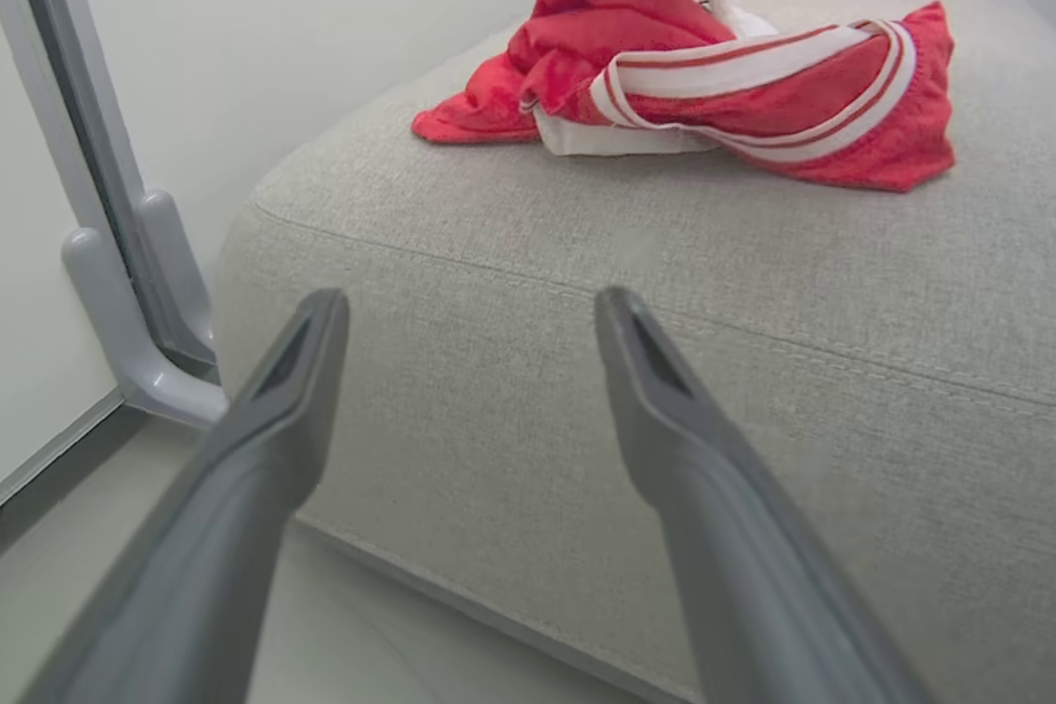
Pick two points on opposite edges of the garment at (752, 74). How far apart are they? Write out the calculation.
Actual size ≈ 22.5 cm
Edges: (508, 48), (946, 95)
Apparent size = √((946 - 508)² + (95 - 48)²) = 441 px
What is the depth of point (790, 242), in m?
0.29
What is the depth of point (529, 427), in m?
0.31
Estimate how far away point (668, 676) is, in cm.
34.9
